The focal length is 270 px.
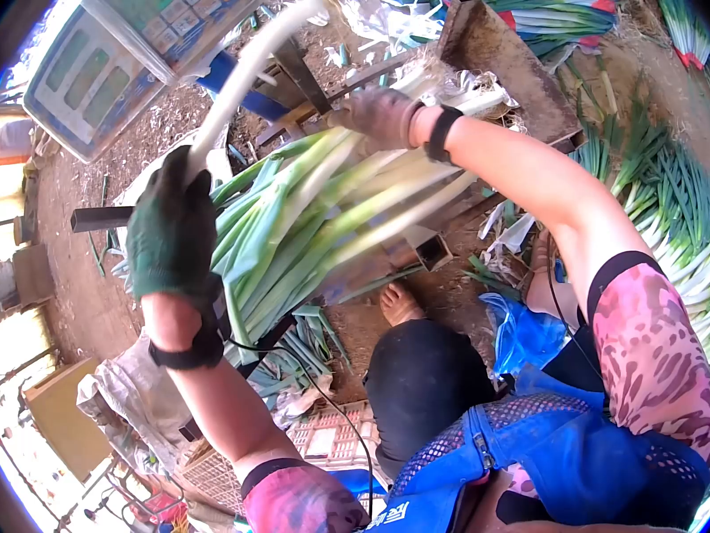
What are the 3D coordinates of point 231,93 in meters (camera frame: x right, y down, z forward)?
(-0.091, -0.126, 0.154)

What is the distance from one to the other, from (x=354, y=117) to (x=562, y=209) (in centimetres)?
26.7

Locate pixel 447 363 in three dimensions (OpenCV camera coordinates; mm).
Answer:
(99, 105, 270)

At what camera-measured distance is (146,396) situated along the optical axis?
583mm

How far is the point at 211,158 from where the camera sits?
2.122 ft

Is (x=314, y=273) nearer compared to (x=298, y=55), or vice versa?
(x=298, y=55)

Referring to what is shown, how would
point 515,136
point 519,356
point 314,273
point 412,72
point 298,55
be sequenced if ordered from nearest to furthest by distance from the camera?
point 515,136, point 298,55, point 412,72, point 314,273, point 519,356

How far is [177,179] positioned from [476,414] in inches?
13.97

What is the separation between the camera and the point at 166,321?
0.556 feet

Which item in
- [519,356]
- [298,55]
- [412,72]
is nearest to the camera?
[298,55]

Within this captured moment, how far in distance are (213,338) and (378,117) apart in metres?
0.307

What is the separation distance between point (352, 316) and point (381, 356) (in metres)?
0.450

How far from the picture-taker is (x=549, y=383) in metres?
0.279

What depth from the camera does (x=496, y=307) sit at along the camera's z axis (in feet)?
2.249

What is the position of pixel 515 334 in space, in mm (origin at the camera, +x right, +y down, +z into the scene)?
(466, 199, 679)

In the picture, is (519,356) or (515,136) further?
(519,356)

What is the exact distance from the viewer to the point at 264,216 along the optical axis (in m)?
0.368

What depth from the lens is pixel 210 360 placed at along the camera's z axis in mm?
201

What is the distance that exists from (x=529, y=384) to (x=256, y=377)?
2.764 feet

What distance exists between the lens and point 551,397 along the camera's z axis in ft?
0.689

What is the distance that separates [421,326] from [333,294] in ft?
1.203

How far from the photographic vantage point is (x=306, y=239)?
1.417 ft
